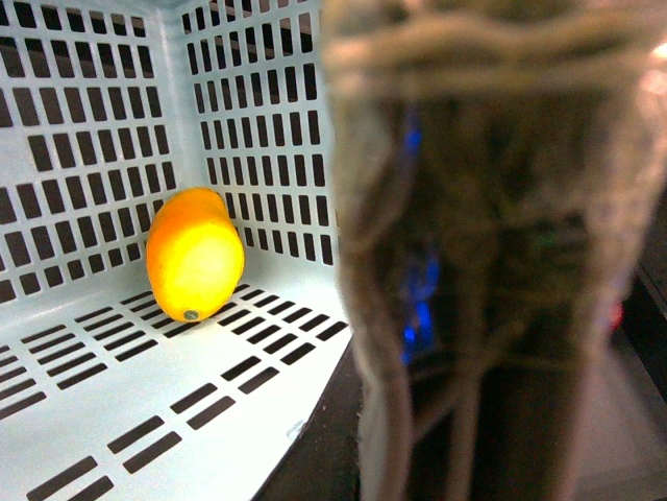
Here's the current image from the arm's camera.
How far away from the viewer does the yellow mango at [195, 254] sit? 11.5 inches
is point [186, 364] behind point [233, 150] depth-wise no
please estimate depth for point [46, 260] 11.2 inches
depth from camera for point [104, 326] 11.6 inches
